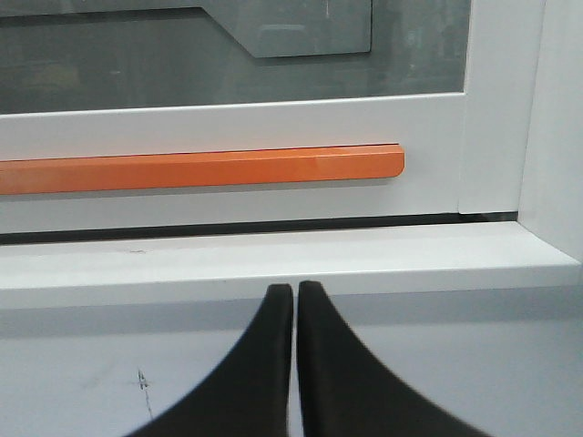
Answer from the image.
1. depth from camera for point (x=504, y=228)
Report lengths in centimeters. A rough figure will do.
42 centimeters
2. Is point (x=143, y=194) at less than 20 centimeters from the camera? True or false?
False
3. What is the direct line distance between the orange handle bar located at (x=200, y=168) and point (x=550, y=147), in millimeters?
288 millimeters
